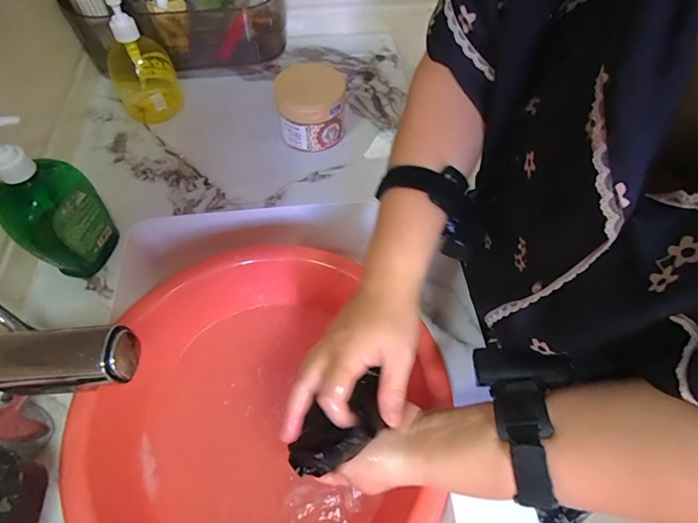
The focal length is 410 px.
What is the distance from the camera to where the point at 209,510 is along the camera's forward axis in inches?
16.08

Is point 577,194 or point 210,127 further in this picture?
point 210,127

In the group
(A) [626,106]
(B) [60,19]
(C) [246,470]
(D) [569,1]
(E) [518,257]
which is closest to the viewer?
(A) [626,106]

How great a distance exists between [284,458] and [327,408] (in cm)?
15.9

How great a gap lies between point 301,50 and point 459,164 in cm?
46.7

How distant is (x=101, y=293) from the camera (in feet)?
1.513

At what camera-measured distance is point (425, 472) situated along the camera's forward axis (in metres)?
0.309

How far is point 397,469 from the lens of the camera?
12.57 inches

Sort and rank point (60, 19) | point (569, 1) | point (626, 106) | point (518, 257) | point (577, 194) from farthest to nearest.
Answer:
point (60, 19) → point (577, 194) → point (518, 257) → point (569, 1) → point (626, 106)

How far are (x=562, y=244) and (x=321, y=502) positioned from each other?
339 mm

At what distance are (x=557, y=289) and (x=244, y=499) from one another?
358mm

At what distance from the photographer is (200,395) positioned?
46.8cm

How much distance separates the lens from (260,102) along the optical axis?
0.673 metres

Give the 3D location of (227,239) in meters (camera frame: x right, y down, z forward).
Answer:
(-0.166, -0.030, 0.561)

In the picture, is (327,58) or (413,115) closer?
(413,115)

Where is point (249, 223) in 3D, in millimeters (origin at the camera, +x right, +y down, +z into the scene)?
(-134, -51, 552)

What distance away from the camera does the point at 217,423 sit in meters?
0.452

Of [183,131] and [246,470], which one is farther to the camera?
[183,131]

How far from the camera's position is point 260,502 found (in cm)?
41.1

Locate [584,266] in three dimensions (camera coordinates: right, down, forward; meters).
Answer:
(0.139, 0.003, 0.247)

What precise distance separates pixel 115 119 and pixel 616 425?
2.336ft

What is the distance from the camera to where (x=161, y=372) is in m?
0.476

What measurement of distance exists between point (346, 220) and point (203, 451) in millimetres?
327
